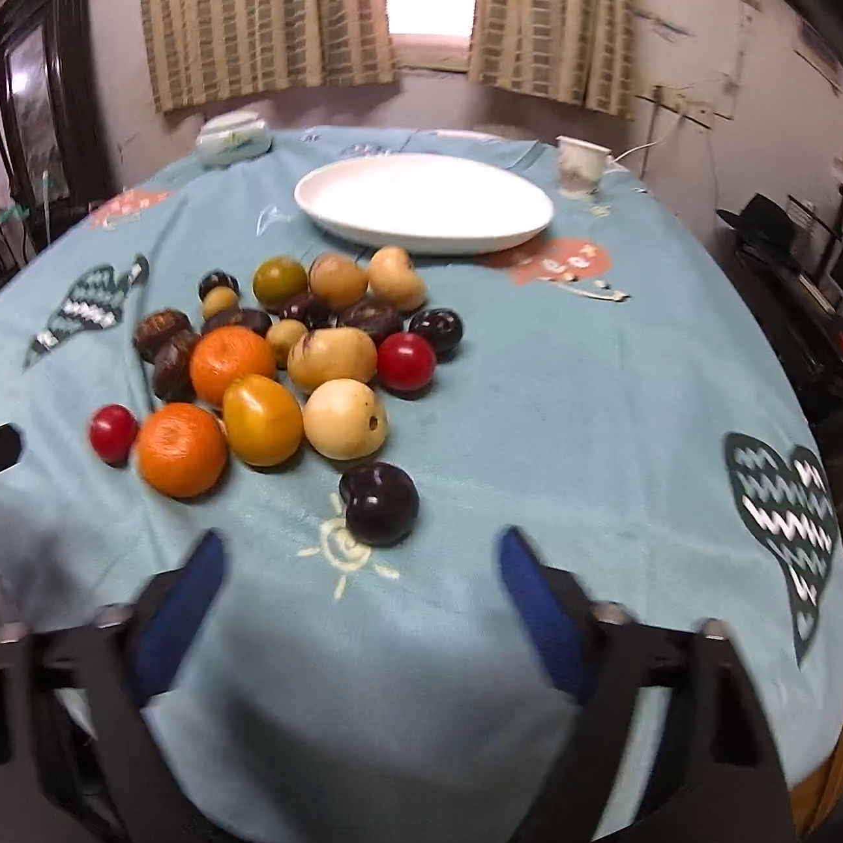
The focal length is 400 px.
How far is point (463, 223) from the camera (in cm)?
34.2
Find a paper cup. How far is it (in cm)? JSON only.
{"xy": [581, 164], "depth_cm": 37.0}
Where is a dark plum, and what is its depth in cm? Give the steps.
Location: (378, 501)
Edges: (373, 462), (389, 546)
Apparent size = √((389 - 373)² + (546 - 462)²) = 86 px
Real size ≈ 3.5 cm
Distance = focal length · real size / apparent size = 400 · 3.5 / 86 = 16.3 cm
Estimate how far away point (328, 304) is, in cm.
24.9
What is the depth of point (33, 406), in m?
0.225
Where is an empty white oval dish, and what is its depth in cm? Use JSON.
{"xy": [421, 203], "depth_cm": 37.4}
